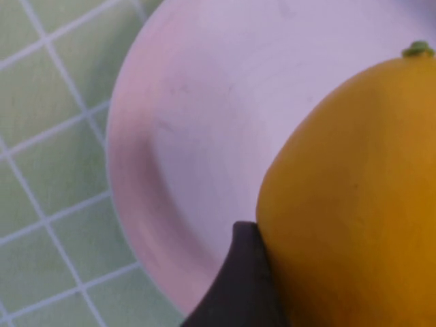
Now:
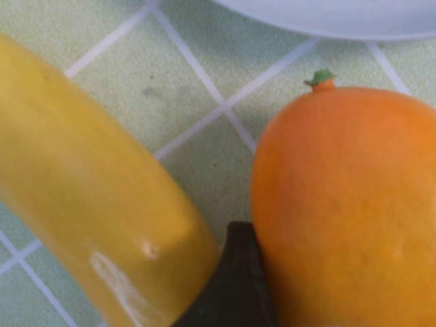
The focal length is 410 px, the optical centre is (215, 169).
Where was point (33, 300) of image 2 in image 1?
out of view
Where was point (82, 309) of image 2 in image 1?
out of view
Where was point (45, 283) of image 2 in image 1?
out of view
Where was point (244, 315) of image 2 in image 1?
on the gripper
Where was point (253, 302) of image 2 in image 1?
on the gripper
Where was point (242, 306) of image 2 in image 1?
on the gripper
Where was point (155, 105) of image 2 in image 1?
out of view
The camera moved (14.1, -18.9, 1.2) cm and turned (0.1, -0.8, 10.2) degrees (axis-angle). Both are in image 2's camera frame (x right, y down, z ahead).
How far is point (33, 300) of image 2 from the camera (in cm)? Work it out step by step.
In image 1: out of view, so can't triangulate
Depth ≈ 15.9 cm
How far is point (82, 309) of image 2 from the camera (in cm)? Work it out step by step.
In image 1: out of view, so can't triangulate
Depth ≈ 15.7 cm
